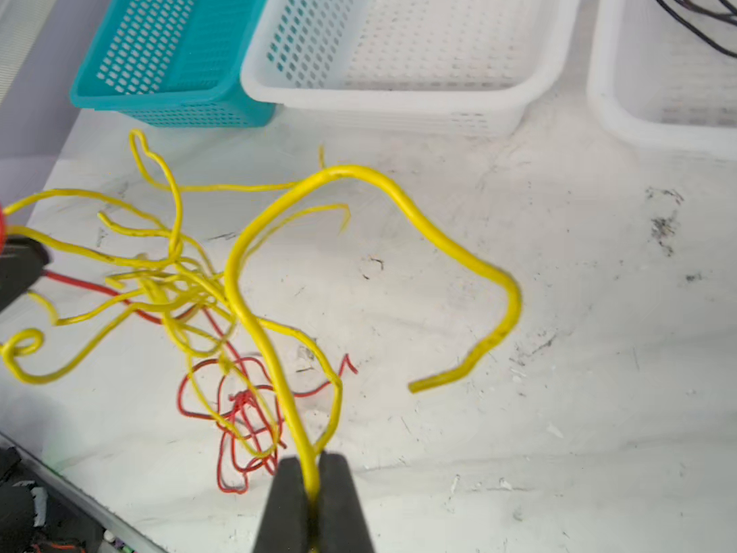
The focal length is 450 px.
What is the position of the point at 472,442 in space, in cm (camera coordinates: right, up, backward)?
(7.0, -10.7, -34.9)

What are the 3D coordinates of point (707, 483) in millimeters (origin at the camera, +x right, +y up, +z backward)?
(191, -108, -307)

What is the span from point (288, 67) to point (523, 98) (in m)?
0.235

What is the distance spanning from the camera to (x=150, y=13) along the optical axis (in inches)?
21.47

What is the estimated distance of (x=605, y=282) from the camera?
350 mm

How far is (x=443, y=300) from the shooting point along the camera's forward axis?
38.2cm

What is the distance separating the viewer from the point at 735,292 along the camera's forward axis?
32.6 centimetres

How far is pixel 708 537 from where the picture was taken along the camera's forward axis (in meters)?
0.301

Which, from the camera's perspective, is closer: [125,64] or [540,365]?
[540,365]

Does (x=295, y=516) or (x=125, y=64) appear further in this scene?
(x=125, y=64)

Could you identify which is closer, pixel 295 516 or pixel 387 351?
pixel 295 516

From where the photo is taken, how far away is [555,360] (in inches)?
13.65

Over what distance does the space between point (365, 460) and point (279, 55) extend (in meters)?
0.340

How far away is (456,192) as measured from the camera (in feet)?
1.325

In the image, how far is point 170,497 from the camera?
1.350ft

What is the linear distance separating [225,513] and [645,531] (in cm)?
29.5

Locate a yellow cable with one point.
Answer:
[341, 170]

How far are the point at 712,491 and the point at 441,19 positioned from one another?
0.406 metres
